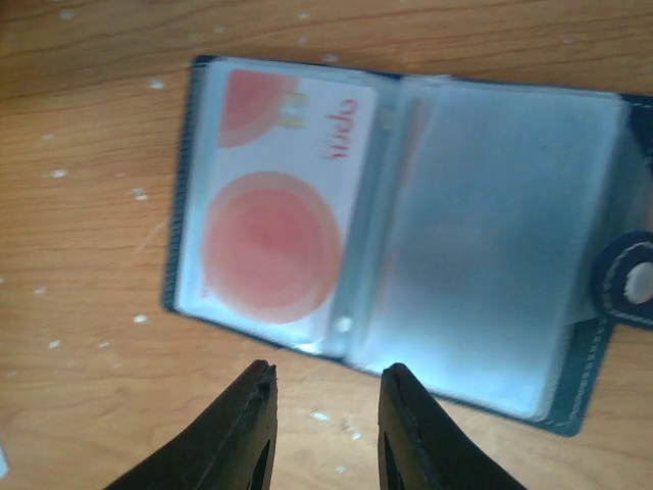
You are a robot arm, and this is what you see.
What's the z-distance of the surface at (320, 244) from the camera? 133 millimeters from the camera.
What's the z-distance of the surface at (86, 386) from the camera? 192 millimeters from the camera.
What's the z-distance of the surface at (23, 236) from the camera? 198 millimeters from the camera.
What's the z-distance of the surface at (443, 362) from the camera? 124 millimeters from the camera.
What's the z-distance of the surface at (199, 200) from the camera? 147 millimeters from the camera.
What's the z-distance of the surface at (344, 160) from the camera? 128 millimeters from the camera.
